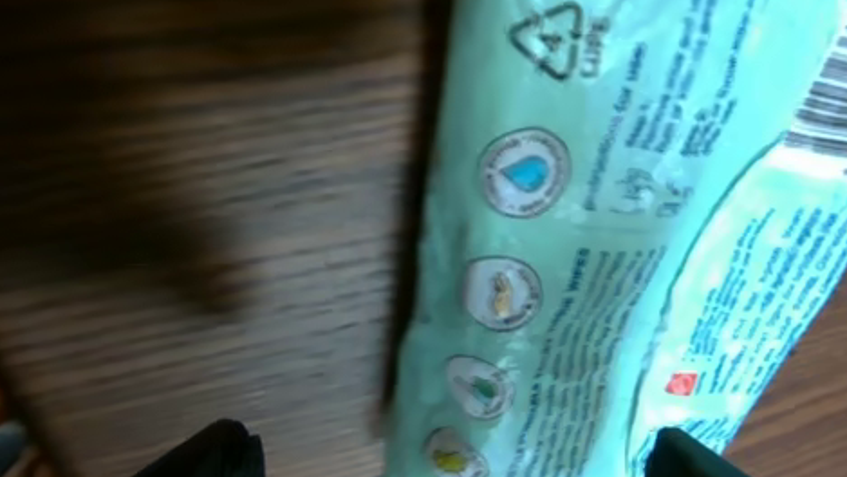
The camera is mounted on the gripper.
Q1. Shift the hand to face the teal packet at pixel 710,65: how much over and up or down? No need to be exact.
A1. right 1 in and up 2 in

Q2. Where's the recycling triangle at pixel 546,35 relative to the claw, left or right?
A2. right

